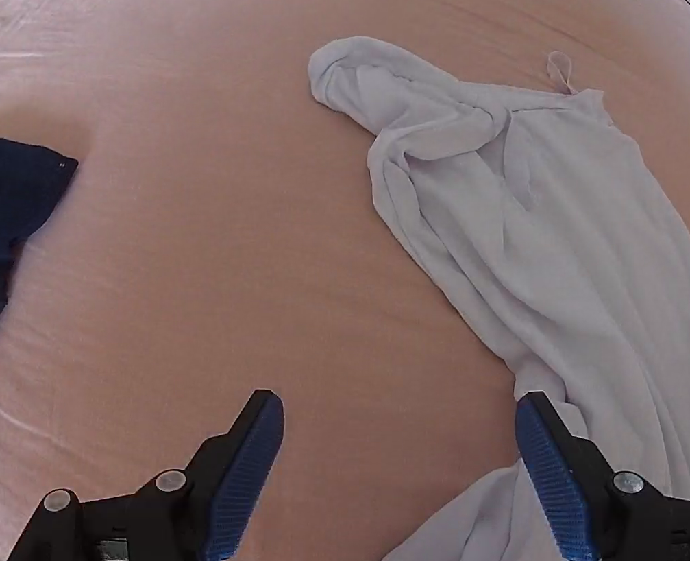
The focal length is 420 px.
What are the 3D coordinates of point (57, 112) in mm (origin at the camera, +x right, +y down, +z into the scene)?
(-209, -117, 233)

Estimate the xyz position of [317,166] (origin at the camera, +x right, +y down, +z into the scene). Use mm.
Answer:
(-16, -64, 235)

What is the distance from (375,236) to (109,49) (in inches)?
10.67

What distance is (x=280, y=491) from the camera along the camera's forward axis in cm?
16.0

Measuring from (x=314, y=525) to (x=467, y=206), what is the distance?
171 mm

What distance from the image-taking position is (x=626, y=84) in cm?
34.7

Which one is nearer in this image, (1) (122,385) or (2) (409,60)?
(1) (122,385)

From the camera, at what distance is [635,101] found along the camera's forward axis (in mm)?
334

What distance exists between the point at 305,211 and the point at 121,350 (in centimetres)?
11.7

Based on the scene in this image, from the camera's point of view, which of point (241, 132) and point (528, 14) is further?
point (528, 14)

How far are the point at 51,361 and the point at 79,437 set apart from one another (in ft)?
0.132

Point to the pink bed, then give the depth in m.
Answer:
[239,145], 0.235 m

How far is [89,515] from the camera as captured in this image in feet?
0.223

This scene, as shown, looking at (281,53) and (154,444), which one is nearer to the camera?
(154,444)

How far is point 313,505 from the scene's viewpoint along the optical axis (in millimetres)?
159

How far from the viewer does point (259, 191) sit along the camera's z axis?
0.223 metres

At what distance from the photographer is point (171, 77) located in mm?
256

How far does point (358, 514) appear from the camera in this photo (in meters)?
0.158
